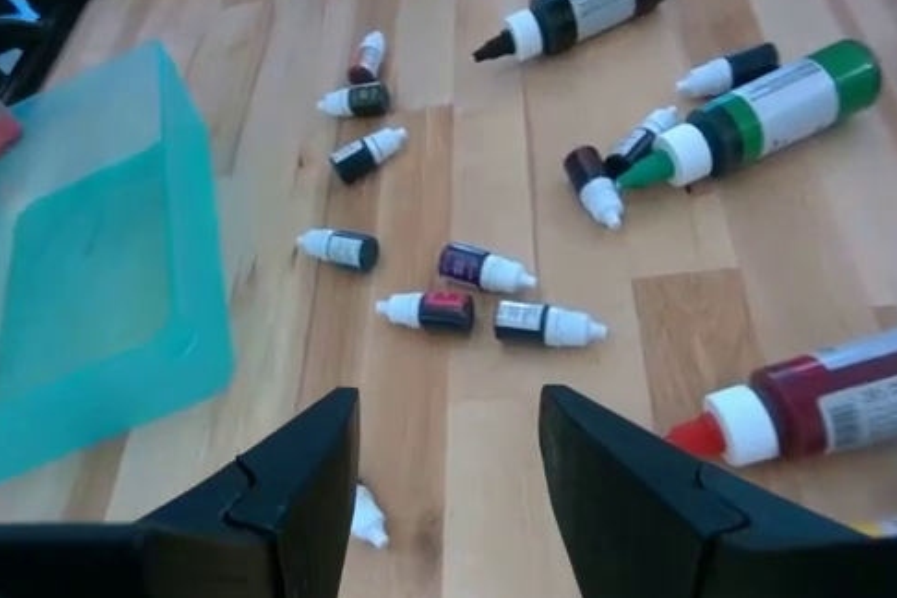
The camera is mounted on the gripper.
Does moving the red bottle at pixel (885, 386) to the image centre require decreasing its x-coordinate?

yes

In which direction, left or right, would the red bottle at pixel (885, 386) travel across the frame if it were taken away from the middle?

right

